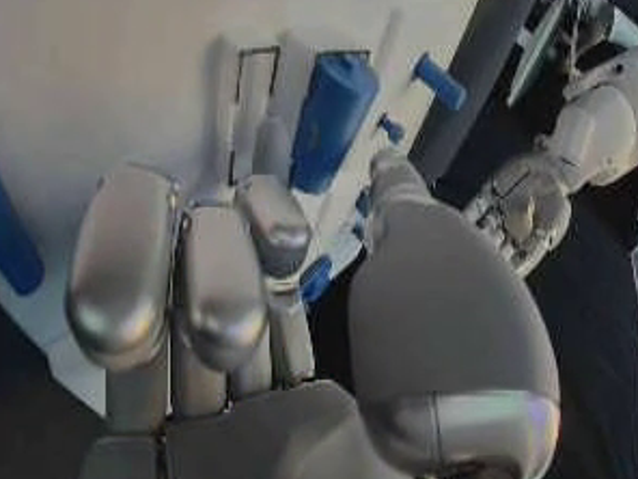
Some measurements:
Determine the physical width of the blue cylinder. A rough figure will do. Write numbers in words.

One inch.

